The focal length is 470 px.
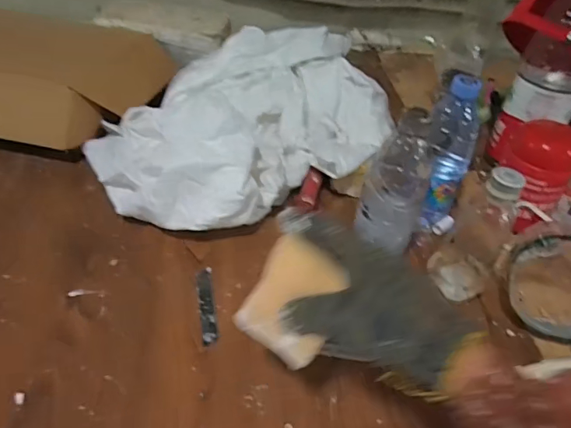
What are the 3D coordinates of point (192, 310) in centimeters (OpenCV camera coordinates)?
(-9.8, 10.1, 49.4)

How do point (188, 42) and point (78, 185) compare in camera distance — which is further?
point (188, 42)

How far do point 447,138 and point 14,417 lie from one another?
0.529m

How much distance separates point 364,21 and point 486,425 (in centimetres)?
104.2

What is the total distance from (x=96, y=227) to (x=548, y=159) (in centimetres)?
56.1

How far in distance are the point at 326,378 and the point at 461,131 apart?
0.325 metres

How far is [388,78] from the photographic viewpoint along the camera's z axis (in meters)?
0.991

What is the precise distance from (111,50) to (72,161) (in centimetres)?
29.1

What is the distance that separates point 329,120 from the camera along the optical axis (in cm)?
71.4

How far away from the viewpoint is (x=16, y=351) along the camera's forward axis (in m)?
0.445

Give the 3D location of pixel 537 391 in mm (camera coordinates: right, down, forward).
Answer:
(139, 98, 258)

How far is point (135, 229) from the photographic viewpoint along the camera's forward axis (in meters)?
0.577

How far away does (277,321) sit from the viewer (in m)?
0.336

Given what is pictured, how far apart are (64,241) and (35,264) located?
0.141 feet

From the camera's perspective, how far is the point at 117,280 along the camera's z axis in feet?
1.698

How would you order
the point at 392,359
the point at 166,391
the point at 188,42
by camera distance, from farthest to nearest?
the point at 188,42 → the point at 166,391 → the point at 392,359

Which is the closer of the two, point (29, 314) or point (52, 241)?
point (29, 314)

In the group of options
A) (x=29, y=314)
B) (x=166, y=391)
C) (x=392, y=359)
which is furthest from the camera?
(x=29, y=314)

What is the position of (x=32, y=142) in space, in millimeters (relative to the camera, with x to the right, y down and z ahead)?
(-345, -98, 638)

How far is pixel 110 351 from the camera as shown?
45.3cm

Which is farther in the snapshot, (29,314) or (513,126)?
(513,126)

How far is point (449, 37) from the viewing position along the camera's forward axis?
1.088 m

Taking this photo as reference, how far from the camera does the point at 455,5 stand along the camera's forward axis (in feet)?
3.603
